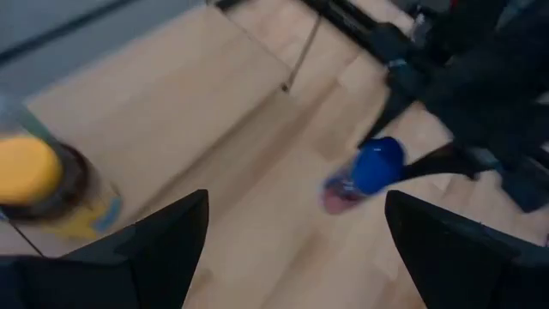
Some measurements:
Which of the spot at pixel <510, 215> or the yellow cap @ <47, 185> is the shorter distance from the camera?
yellow cap @ <47, 185>
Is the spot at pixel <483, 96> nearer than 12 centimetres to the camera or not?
no
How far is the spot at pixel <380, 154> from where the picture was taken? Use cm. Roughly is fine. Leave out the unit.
24
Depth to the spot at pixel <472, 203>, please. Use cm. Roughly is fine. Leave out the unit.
50
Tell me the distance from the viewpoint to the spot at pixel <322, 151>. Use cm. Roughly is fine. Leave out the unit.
47
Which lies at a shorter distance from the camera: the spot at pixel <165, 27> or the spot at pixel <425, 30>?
spot at pixel <165, 27>
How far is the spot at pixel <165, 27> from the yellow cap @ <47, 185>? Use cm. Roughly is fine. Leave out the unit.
33
